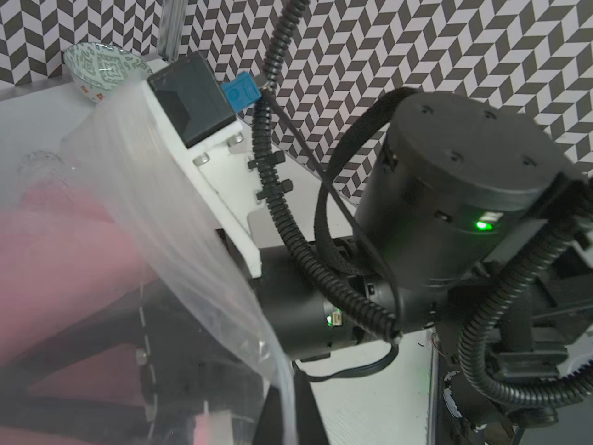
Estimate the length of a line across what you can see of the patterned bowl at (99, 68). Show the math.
Physical size ≈ 10.4 cm
Opposite edges: (72, 80), (127, 51)
Apparent size = √((127 - 72)² + (80 - 51)²) = 62 px
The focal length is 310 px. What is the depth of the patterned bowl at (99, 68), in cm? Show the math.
Distance from the camera = focal length · physical size / apparent size = 310 · 10.4 / 62 = 52.0 cm
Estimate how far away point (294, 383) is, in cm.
8.2
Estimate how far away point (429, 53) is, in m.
0.516
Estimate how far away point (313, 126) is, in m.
0.669
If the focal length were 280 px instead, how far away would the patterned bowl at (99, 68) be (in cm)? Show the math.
Distance from the camera = focal length · physical size / apparent size = 280 · 10.4 / 62 = 47.0 cm
